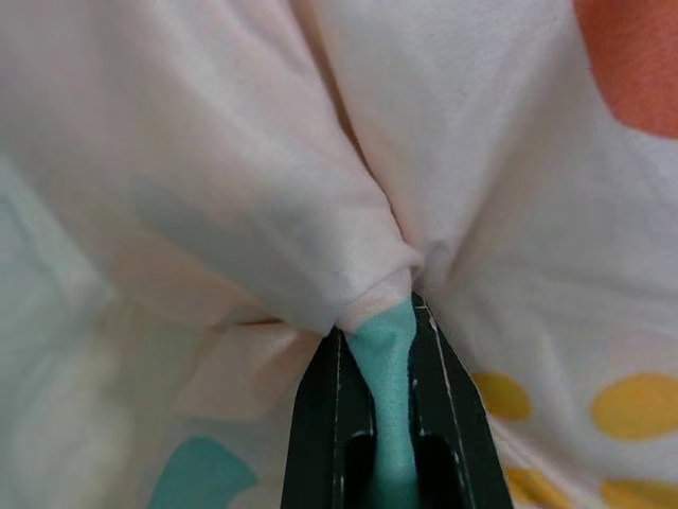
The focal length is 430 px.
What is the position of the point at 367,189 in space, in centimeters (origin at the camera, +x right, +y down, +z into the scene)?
(0.4, -1.1, 7.6)

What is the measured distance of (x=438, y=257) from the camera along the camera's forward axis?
86 millimetres

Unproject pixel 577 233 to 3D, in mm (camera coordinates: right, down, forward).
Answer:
(41, -3, 75)

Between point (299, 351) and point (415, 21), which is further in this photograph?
point (299, 351)

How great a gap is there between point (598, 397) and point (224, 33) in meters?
0.093

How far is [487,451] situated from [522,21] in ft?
0.218

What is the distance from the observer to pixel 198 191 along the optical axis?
0.245 ft

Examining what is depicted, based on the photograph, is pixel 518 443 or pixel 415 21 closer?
pixel 415 21

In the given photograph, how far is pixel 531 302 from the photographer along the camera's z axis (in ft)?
0.271

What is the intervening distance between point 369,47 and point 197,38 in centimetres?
2.8

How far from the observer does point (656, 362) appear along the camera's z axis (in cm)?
7.6

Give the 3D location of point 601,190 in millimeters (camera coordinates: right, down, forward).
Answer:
(42, -10, 71)

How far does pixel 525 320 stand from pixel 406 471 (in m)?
0.037

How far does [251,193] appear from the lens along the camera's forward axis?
0.071 metres

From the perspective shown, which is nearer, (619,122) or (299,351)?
(619,122)

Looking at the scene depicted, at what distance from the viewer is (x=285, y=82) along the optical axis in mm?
74

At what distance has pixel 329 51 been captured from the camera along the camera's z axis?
0.239 ft

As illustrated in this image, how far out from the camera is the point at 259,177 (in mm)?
71

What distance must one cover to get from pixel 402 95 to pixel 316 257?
0.031 m

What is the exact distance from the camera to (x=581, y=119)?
6.8 cm
